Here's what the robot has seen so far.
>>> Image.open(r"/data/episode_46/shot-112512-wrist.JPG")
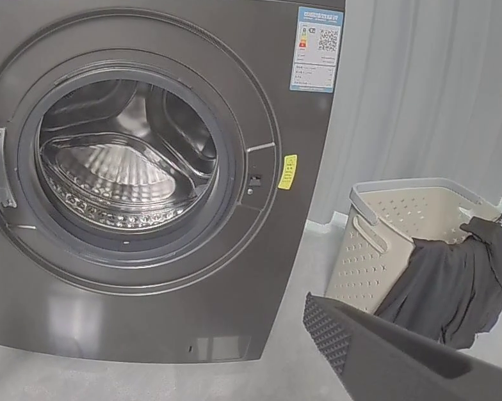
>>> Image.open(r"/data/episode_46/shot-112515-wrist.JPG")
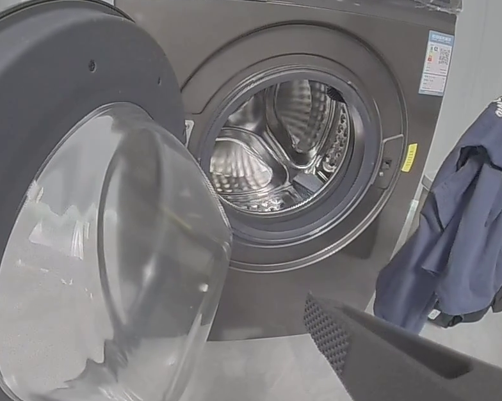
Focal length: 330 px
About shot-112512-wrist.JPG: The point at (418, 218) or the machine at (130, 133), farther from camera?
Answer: the point at (418, 218)
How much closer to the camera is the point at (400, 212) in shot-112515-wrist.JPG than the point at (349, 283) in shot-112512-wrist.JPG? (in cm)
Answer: 13.3 centimetres
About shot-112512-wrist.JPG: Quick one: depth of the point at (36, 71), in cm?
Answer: 35.0 centimetres
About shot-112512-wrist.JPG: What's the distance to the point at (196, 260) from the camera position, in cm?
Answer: 56.1 centimetres
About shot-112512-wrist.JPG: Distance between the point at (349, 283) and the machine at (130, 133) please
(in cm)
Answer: 63.9 centimetres
